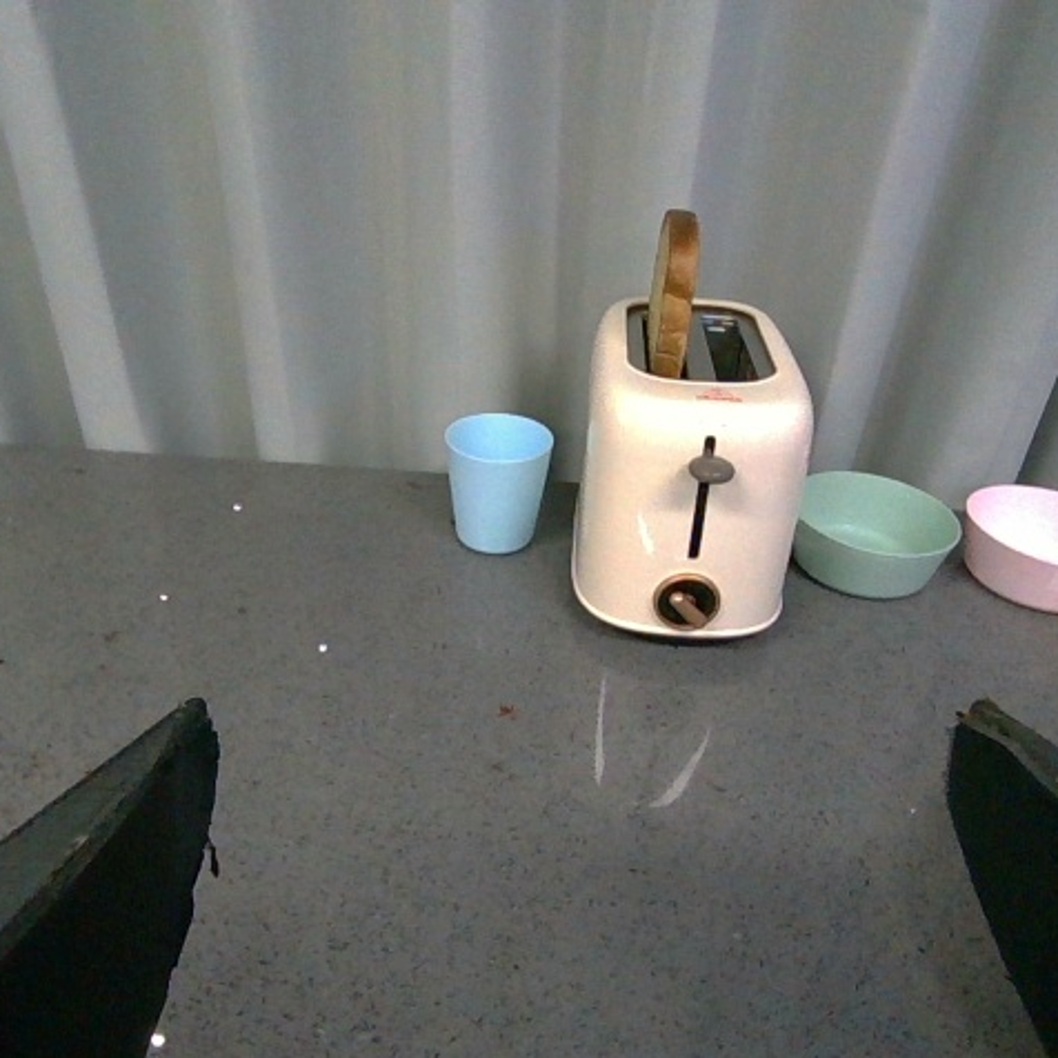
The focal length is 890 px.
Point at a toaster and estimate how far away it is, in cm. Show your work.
Pixel: (694, 456)
Edges: (586, 458), (802, 480)
Span in pixels = √((802 - 586)² + (480 - 458)²) = 217 px
Real span ≈ 12.5 cm
Distance = focal length × real span / span in pixels = 890 × 12.5 / 217 = 51.3 cm
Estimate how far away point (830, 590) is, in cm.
62.8
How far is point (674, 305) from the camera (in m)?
0.54
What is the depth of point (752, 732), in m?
0.50
